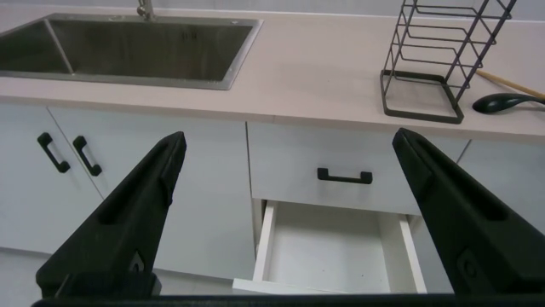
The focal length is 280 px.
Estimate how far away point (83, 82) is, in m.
0.515
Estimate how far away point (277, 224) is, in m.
0.740
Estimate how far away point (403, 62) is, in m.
0.603
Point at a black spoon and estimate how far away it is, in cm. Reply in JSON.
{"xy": [495, 102], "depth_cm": 44.4}
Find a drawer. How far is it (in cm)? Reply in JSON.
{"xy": [334, 250], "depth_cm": 69.9}
